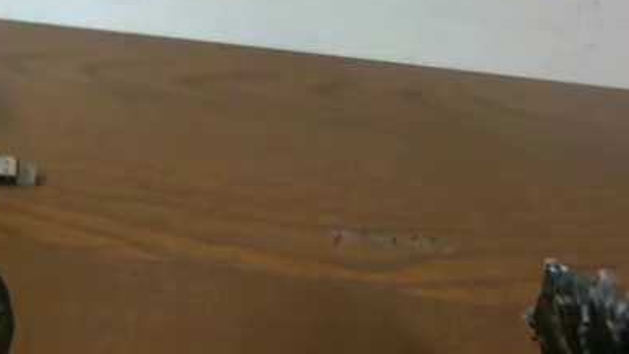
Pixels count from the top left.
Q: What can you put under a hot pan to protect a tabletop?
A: A trivet
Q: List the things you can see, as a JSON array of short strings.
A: ["brown wood-grain surface", "pale area along the top", "small silvery object", "dark rough-edged shape", "dark rounded shape", "pale speckled mark"]
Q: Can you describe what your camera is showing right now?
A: A brown wood-grain surface fills most of the view, with a plain pale area along the top. A small silvery object sits at the left edge, and a dark, rough-looking shape pokes in at the bottom right. There is also a faint pale, speckled mark on the wood, and a dark rounded shape just shows at the lower left edge.
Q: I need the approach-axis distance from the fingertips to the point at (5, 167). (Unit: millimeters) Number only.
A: 253
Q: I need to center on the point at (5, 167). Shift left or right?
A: left
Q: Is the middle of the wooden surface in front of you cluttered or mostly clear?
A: Mostly clear
